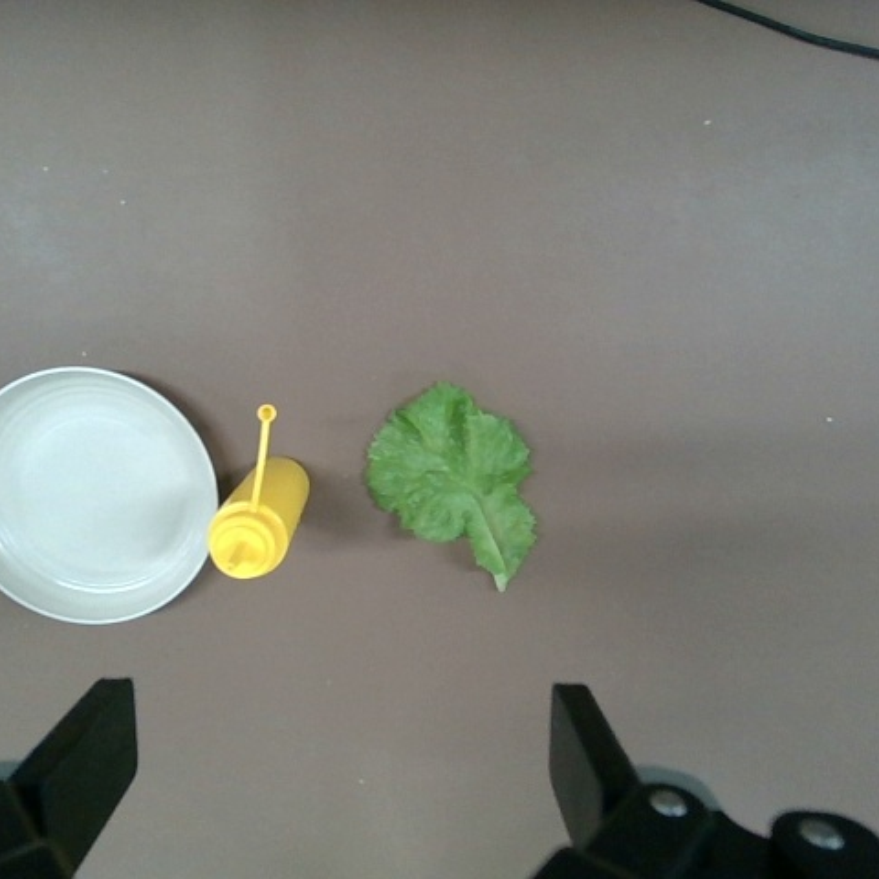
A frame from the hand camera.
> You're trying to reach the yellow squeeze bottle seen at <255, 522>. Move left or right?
left
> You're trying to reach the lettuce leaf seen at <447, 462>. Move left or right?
right
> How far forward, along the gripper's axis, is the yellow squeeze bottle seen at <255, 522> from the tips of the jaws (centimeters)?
24.3
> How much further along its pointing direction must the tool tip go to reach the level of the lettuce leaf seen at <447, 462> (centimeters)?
38.4
